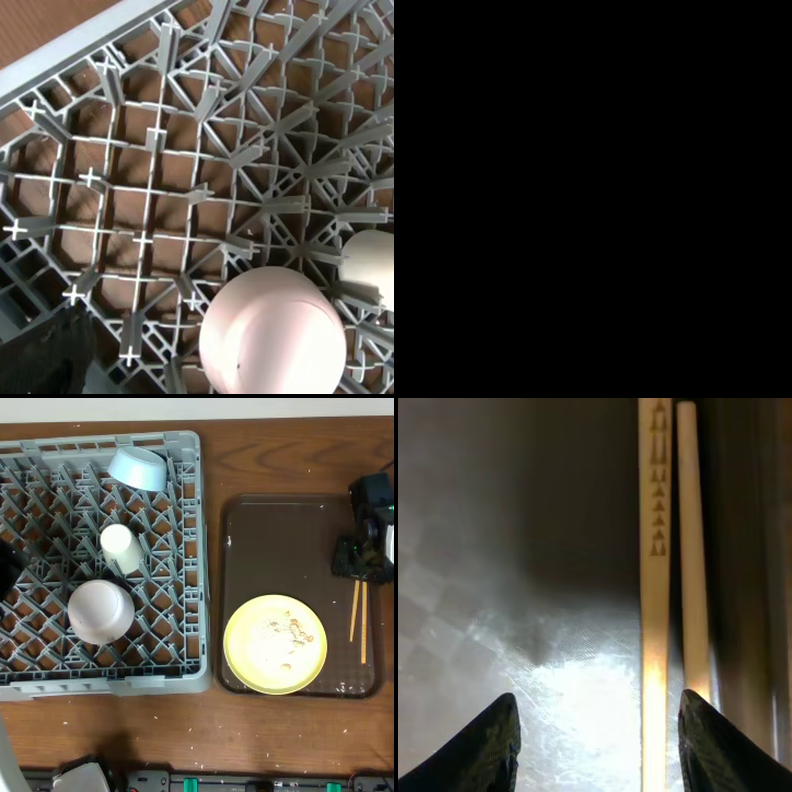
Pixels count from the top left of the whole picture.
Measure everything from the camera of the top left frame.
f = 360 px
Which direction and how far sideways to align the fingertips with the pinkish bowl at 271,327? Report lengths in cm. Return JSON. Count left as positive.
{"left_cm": -1.5}

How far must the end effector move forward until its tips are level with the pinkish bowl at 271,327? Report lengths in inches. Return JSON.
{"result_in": 4.6}

